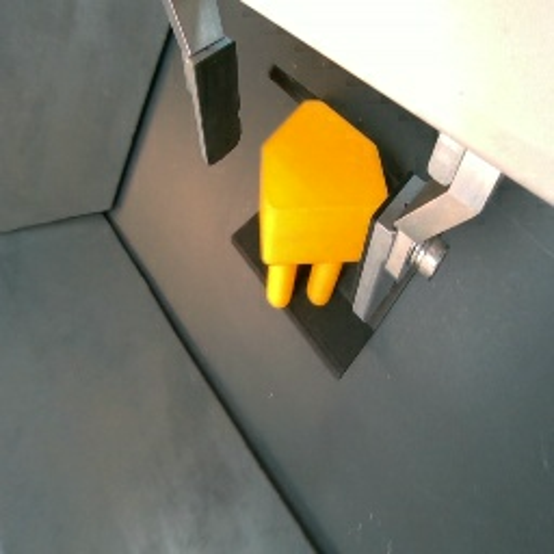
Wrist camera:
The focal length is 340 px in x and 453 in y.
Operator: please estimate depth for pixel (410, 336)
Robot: 0.248 metres
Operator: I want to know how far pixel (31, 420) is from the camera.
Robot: 0.330 metres
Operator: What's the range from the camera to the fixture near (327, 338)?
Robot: 0.249 metres
